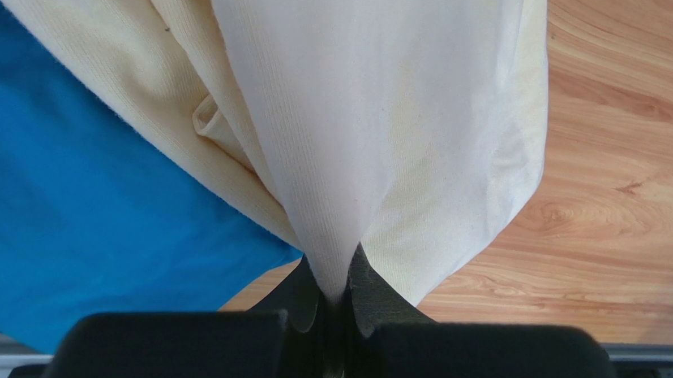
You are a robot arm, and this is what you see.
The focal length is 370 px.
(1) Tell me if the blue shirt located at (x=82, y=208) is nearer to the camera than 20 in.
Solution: Yes.
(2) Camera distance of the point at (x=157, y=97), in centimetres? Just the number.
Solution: 16.6
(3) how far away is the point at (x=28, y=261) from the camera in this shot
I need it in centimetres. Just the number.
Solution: 20.0
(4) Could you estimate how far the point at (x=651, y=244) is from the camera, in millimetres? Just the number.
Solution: 353
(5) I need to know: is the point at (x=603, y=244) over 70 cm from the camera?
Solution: No.
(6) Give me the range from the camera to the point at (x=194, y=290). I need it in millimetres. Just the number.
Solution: 245
